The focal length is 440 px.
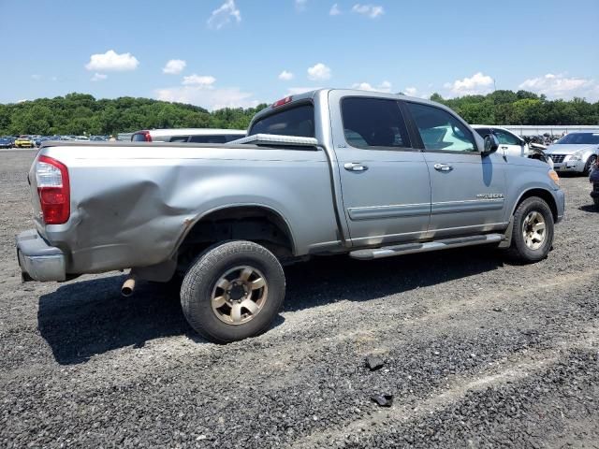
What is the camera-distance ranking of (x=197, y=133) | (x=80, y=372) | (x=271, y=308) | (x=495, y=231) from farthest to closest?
1. (x=197, y=133)
2. (x=495, y=231)
3. (x=271, y=308)
4. (x=80, y=372)

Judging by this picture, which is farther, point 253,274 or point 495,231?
point 495,231

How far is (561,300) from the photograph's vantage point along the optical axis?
161 inches

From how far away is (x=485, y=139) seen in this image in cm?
491

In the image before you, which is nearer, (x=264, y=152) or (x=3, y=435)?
(x=3, y=435)

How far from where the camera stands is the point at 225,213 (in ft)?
11.3

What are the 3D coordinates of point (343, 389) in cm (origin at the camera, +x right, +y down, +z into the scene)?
(27, 102, 268)

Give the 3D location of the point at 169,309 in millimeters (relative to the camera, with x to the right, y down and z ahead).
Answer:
(-1232, 805, 4148)

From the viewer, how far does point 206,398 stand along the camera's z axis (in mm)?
2629

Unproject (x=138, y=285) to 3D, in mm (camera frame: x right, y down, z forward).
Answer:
(-1776, 678, 4828)

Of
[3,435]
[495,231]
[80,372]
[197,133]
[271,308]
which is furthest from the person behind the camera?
[197,133]

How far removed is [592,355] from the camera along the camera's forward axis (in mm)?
3023

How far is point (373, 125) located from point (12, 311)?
3.90 m

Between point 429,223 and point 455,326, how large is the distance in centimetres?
122

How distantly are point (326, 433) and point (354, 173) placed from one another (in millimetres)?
2284

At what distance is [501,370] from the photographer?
2.87 meters

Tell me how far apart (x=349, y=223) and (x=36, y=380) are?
8.66 feet

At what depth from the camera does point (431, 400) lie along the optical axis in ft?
8.40

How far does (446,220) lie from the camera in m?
4.57

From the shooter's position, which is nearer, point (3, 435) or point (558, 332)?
point (3, 435)

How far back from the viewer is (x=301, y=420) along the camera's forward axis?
2.41 m

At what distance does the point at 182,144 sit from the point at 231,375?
1688 mm

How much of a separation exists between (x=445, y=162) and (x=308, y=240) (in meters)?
1.85
